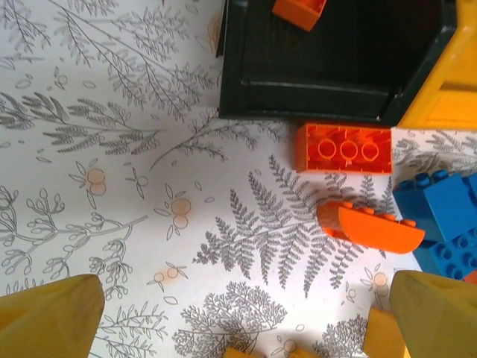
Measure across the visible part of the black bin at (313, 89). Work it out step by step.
Real span: about 11.9 cm
Edges: (223, 63), (434, 63)
Apparent span = 434 - 223 = 211 px
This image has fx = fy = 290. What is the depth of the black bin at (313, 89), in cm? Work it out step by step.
Distance from the camera = focal length * real span / apparent span = 290 * 11.9 / 211 = 16.4 cm
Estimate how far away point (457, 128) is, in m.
0.202
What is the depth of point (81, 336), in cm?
8.3
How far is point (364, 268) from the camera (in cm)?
21.3
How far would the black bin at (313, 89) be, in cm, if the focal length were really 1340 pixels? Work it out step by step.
Distance from the camera = focal length * real span / apparent span = 1340 * 11.9 / 211 = 75.6 cm
